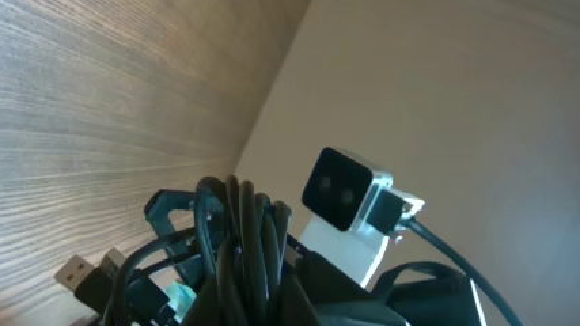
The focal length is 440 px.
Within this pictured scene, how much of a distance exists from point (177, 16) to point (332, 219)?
26.4 cm

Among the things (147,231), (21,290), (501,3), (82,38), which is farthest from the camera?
(501,3)

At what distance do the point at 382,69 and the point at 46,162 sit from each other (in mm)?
719

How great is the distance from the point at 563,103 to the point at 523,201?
0.202 m

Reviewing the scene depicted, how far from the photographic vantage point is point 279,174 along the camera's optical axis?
3.096ft

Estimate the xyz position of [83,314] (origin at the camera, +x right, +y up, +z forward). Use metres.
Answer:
(-0.249, -0.182, 0.518)

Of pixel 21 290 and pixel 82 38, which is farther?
pixel 21 290

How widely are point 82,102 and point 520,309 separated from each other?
2.981ft

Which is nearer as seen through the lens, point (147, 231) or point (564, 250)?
point (147, 231)

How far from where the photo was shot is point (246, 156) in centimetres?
95.4

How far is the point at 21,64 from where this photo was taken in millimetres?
253

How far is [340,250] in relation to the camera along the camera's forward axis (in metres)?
0.268

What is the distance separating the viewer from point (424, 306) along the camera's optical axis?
293 mm

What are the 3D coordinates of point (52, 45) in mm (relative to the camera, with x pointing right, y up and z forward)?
(-155, 77, 271)

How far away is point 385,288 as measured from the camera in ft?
1.033

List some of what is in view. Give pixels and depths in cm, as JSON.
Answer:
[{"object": "pale wall", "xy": [472, 84], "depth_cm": 89.4}]

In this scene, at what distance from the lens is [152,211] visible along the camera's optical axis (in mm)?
226

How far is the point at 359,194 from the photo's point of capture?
10.04 inches
